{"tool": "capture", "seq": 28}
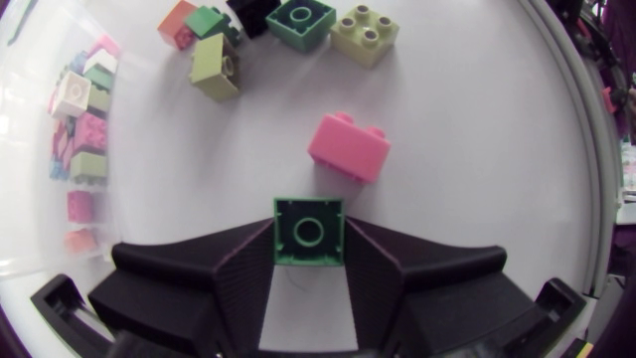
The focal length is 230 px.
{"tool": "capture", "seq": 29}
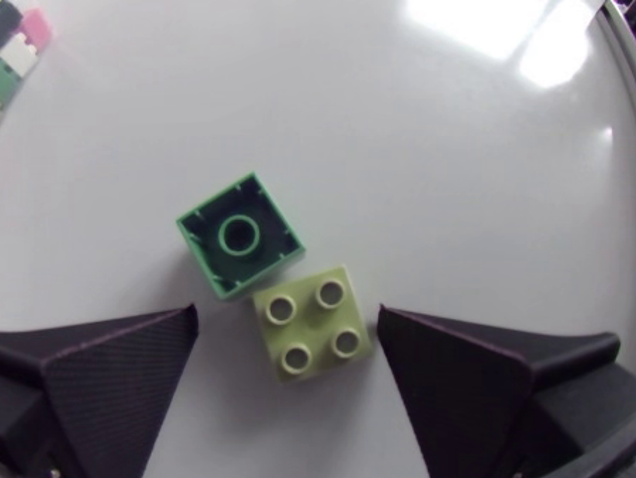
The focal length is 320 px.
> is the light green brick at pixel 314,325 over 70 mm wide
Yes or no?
no
